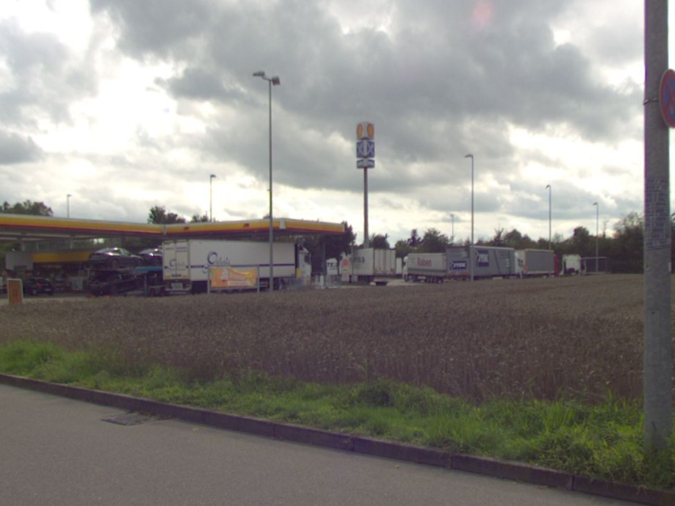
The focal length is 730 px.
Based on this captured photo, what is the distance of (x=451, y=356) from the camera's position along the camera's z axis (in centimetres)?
842

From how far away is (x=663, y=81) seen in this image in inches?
209

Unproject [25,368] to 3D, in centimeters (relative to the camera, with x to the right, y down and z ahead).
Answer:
(-496, 178, 1151)

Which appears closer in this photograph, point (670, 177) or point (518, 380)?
point (670, 177)

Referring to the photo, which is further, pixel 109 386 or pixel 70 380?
pixel 70 380

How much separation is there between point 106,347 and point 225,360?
3.47 metres

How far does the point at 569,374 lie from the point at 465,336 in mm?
2326

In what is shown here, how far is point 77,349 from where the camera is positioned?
12818 millimetres

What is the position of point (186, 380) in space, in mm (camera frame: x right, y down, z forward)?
(-1920, 1571, 9236)

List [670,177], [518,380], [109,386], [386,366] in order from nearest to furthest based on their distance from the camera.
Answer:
[670,177] → [518,380] → [386,366] → [109,386]

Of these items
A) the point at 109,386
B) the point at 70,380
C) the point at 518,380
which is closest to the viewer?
the point at 518,380

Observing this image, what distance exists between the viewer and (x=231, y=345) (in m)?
10.3

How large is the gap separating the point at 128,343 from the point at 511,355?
22.9ft

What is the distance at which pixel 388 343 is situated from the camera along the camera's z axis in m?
8.98

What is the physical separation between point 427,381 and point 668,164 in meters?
3.89

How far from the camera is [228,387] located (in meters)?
8.60

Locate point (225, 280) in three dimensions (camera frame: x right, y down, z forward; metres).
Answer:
(-5.77, 1.43, 37.63)

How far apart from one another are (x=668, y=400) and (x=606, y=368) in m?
1.20

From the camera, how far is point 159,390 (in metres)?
8.95

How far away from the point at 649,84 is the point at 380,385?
12.8 feet

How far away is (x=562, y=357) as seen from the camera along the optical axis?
7665 mm

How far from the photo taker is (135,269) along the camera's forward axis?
5350 cm

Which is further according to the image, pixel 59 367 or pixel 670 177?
pixel 59 367
